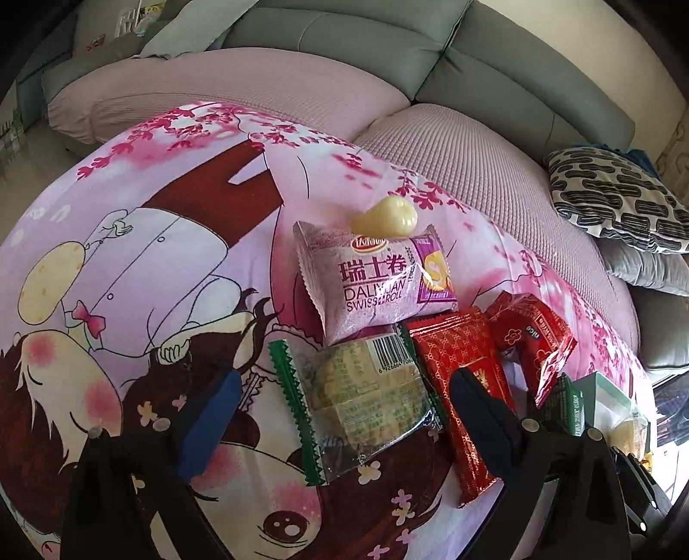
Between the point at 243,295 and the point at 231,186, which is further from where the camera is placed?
the point at 231,186

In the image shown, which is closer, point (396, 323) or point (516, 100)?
point (396, 323)

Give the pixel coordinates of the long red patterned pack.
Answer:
[457,362]

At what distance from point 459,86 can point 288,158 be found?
718 millimetres

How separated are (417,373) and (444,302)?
5.0 cm

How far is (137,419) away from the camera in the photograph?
8.7cm

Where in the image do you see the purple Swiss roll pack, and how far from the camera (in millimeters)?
[375, 280], 122 millimeters

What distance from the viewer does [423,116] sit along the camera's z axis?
0.42 m

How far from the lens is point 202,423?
69 mm

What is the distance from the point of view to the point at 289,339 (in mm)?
127

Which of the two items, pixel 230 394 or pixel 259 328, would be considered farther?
pixel 259 328

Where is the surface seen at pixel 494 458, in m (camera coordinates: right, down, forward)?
(0.050, 0.053, 0.064)

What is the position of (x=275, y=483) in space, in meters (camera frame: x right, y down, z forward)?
(-0.030, 0.084, 0.094)

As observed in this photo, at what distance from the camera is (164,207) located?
0.13 metres

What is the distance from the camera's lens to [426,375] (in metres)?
0.13

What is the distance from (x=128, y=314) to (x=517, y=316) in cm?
22.5

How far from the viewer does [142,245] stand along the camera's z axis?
0.384 feet

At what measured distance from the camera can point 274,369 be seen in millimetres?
119

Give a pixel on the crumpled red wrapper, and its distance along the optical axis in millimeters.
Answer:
[534,336], 130 millimeters

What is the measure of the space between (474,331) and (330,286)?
0.10 metres
